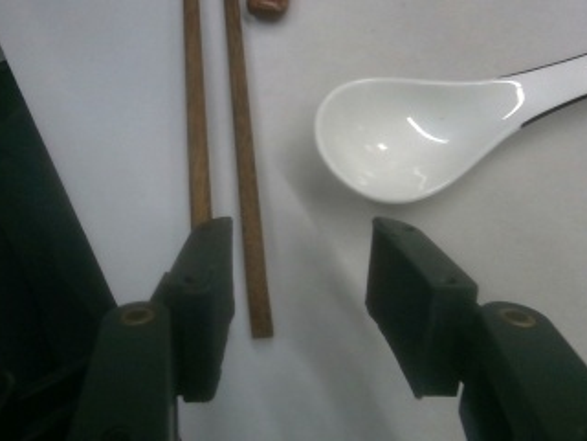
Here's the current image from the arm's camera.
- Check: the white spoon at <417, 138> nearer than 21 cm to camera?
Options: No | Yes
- Yes
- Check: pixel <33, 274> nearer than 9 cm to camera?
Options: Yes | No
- No
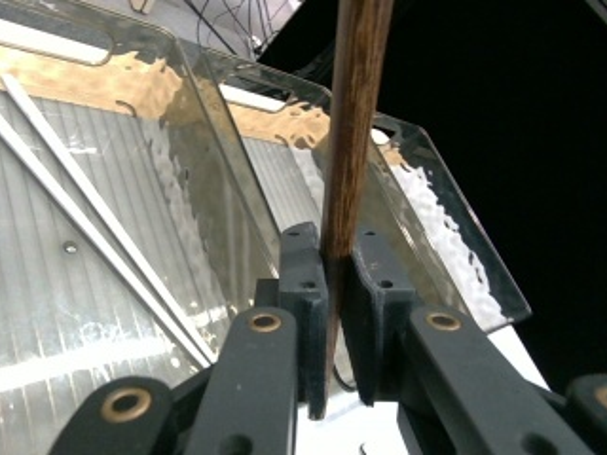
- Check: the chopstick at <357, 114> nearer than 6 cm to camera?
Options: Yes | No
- No
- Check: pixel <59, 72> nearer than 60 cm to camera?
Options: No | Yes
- Yes
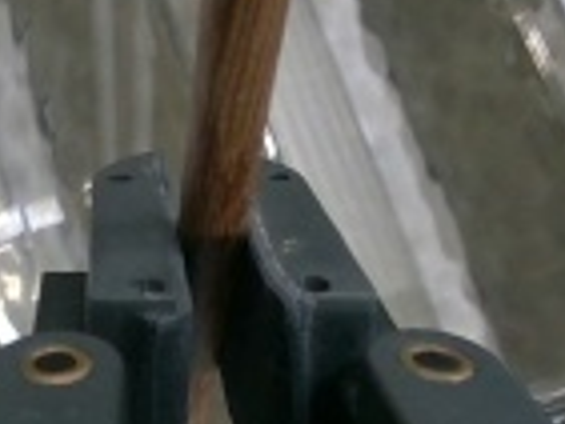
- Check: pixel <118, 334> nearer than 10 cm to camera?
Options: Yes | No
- Yes
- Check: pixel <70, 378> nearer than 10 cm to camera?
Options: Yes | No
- Yes
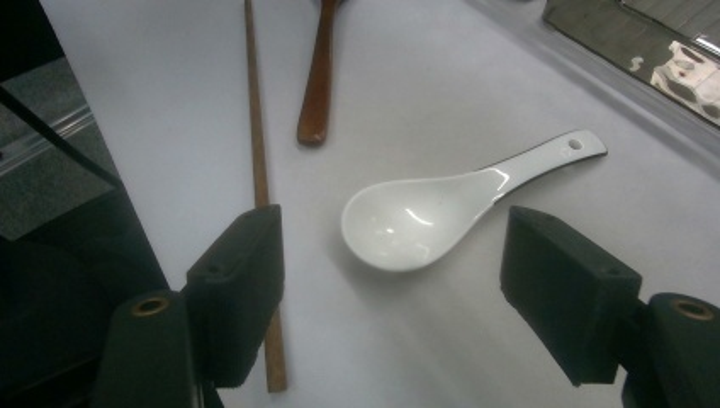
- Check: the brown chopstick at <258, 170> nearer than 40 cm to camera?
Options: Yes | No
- Yes
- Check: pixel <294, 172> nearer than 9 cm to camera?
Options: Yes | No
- No
